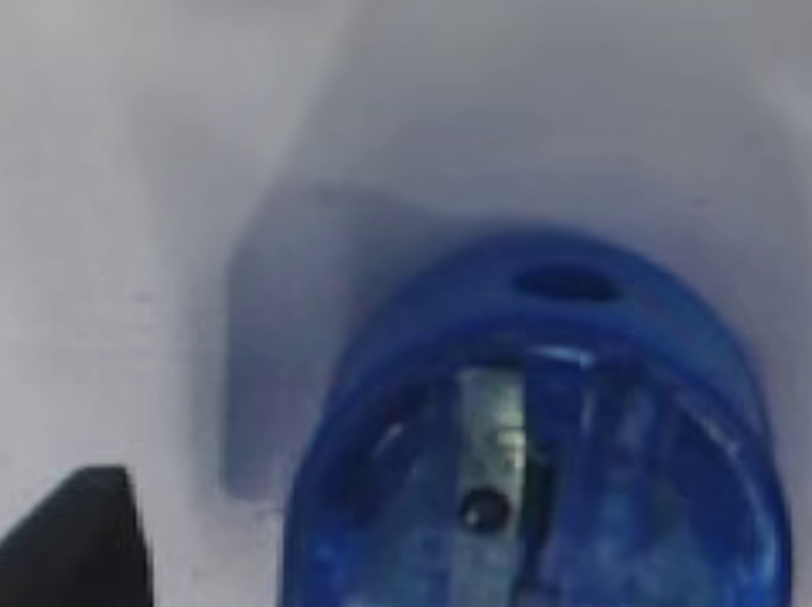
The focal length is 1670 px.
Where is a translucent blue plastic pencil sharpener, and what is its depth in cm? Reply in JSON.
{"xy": [533, 560], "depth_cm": 12.0}
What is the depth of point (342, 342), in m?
0.132
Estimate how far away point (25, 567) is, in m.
0.100
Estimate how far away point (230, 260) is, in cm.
13.0
